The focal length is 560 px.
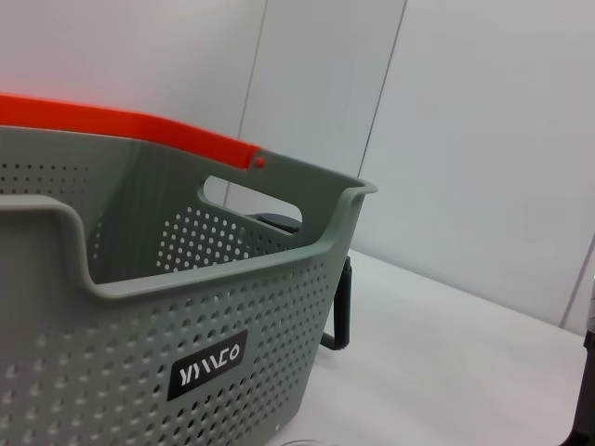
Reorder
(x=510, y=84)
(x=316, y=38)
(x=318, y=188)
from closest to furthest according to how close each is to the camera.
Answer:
(x=318, y=188)
(x=316, y=38)
(x=510, y=84)

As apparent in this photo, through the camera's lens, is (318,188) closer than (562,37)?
Yes

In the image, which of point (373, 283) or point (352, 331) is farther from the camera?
point (373, 283)

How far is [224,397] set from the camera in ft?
1.035

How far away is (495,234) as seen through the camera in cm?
90.2

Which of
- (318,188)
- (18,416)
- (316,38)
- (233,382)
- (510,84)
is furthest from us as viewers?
(510,84)

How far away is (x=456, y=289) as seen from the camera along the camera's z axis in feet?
3.058

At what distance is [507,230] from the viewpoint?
89.3 cm

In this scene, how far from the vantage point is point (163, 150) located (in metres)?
0.526

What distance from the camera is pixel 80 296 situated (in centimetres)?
20.8

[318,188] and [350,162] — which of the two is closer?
[318,188]

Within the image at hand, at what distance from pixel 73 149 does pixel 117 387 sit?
0.947 ft

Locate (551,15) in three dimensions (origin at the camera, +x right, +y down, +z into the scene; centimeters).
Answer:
(37.9, -30.9, 83.4)

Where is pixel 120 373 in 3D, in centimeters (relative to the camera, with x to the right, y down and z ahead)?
(-7.2, 6.2, 24.0)

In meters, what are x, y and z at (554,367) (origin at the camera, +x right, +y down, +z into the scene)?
(0.319, 0.171, 0.694)

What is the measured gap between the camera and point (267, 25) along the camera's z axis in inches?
26.18

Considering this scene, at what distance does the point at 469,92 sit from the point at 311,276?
2.128ft

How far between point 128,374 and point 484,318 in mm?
671

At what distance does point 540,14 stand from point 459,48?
0.122 meters

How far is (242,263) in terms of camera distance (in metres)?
0.282

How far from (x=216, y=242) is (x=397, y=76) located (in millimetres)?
577

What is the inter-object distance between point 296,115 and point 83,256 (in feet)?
1.985

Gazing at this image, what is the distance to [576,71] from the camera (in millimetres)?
824
